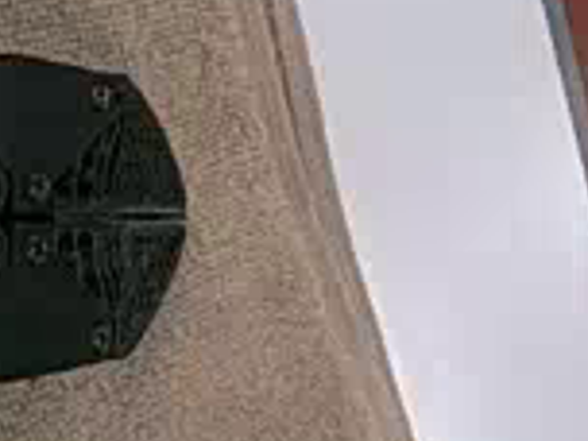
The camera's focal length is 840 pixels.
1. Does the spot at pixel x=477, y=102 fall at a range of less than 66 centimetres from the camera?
yes
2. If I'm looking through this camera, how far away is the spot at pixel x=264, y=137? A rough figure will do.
24 centimetres or so.
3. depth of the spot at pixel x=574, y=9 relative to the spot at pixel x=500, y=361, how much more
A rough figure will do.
It's 167 centimetres farther away.
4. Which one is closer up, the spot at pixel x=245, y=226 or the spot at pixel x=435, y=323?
The spot at pixel x=245, y=226 is nearer.
